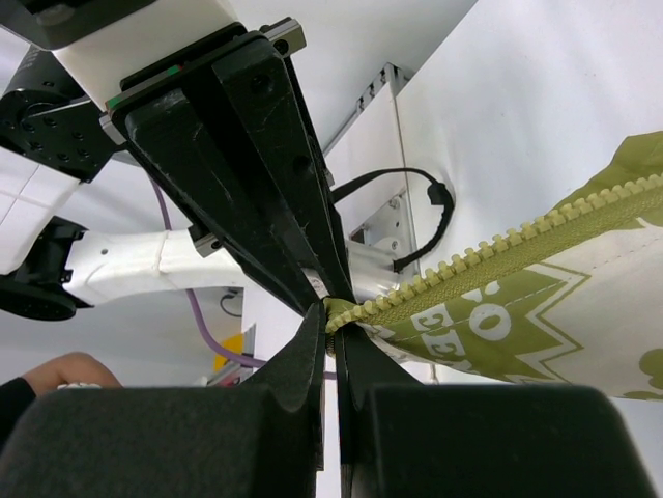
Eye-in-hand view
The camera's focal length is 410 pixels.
Distance from camera: which is greater, the surface at (442, 292) or the surface at (499, 141)?
the surface at (499, 141)
If you stretched a string from the surface at (442, 292) straight to the surface at (491, 412), how long would it be? No need to be exact.
0.09 meters
By how much does the camera's distance to the surface at (537, 65) exceed its distance to the surface at (491, 412)? No need to be exact.
0.33 meters
